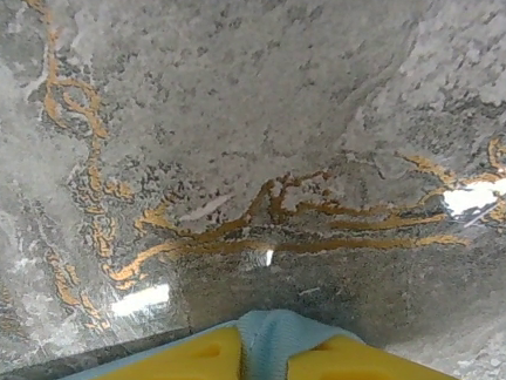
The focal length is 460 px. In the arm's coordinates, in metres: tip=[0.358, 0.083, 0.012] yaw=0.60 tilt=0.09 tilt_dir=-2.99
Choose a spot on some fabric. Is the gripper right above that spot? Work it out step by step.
Fabric: pixel (273, 336)
Going straight down, the gripper lands at: (263, 346)
Offset right in the picture ≈ 0.002 m
Offset up in the picture ≈ 0.008 m
Picture right, in the arm's axes = (cos(yaw), sin(yaw)) = (cos(0.60), sin(0.60)) = (0.825, 0.565)
Picture up, in the arm's axes = (-sin(yaw), cos(yaw)) = (-0.565, 0.825)
Move = offset right * picture right + offset up * picture up = 0.002 * (0.825, 0.565) + 0.008 * (-0.565, 0.825) = (-0.003, 0.008) m
Goal = tip + move = (0.358, 0.083) + (-0.003, 0.008) = (0.355, 0.091) m
Distance to move = sqrt((-0.003)^2 + 0.008^2) = 0.009 m
Lined up (within 0.02 m)? 0.009 < 0.02, so yes
